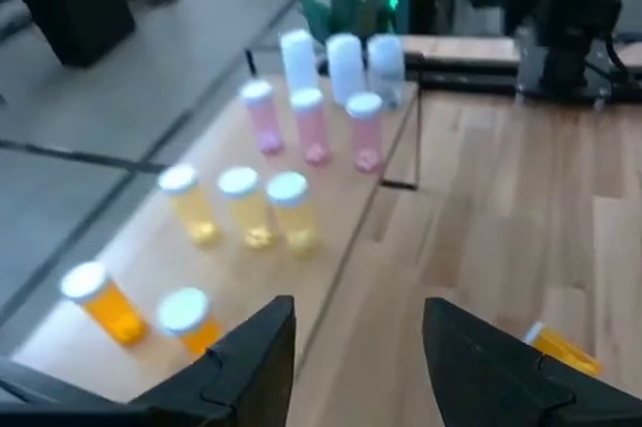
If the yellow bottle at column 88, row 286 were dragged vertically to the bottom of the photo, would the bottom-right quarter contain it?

No.

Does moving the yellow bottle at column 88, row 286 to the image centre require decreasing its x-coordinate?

No.

